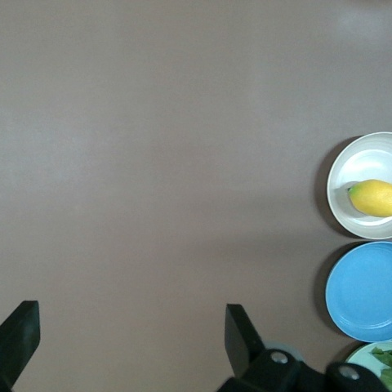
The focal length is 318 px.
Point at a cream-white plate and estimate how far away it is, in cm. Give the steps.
Location: (350, 168)
Edge pixels: (368, 134), (368, 238)
Size in pixels = 238 − 134 = 104 px
Real size ≈ 19.1 cm
Distance = focal length × real size / size in pixels = 318 × 19.1 / 104 = 58.4 cm
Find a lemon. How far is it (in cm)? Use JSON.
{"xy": [377, 198], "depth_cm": 52.7}
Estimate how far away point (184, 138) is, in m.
0.588
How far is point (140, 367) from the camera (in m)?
0.618
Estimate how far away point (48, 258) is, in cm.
60.7
